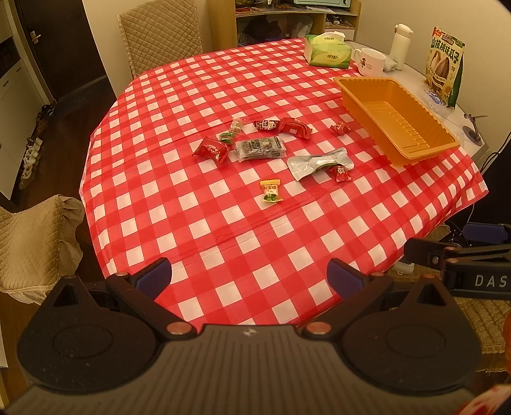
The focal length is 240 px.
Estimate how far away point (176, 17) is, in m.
0.96
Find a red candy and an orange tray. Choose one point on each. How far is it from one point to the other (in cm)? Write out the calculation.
Red candy: at (211, 149), depth ≈ 40.5 cm
Orange tray: at (405, 130), depth ≈ 47.4 cm
Gap in the image plane ≈ 45.6 cm
Depth gap = 47.4 - 40.5 = 6.9 cm
Total distance = √(gap in the image plane² + depth gap²) = √(45.6² + 6.9²) = 46.1 cm
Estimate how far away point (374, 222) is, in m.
0.35
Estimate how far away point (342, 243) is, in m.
0.33
